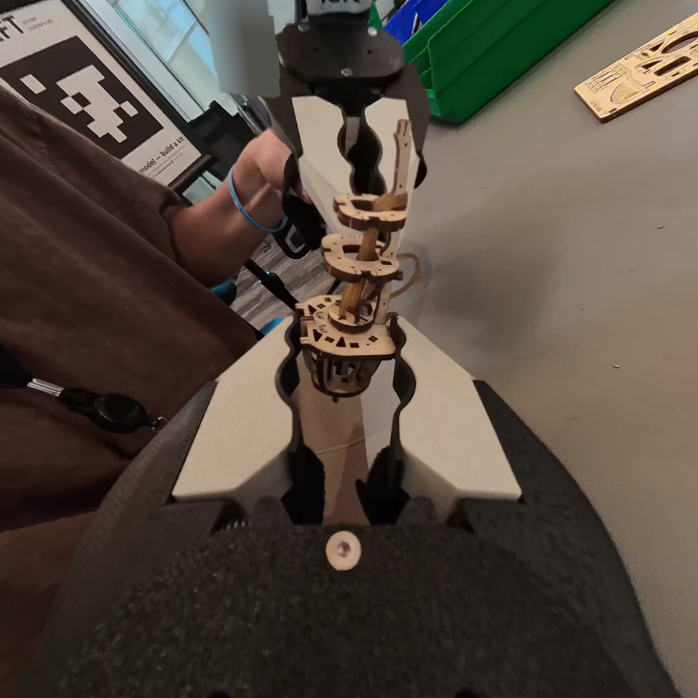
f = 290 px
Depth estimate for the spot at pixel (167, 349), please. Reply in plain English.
Somewhere near 0.269 meters.

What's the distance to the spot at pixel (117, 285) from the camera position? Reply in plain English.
I'd say 0.252 meters.

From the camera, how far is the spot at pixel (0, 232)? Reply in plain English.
Estimated at 0.205 meters.

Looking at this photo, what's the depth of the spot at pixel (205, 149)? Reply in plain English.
0.611 meters, roughly.

